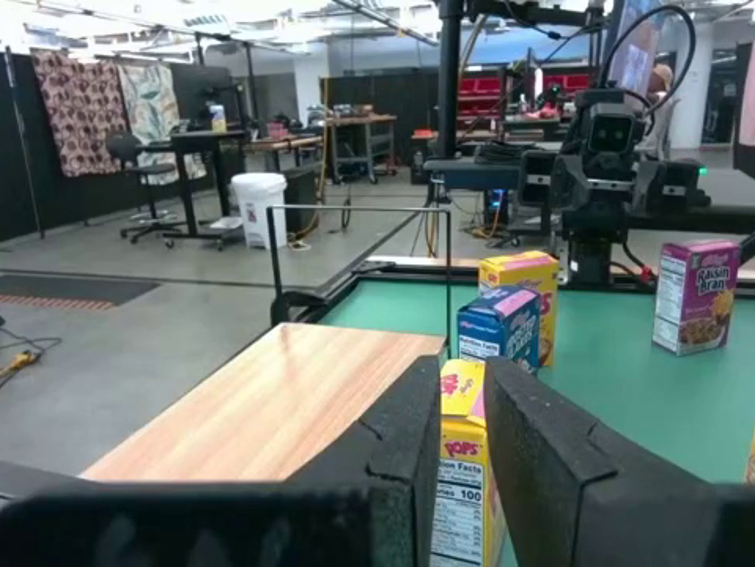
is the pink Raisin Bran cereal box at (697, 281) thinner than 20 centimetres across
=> yes
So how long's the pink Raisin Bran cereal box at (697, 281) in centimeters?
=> 12.4
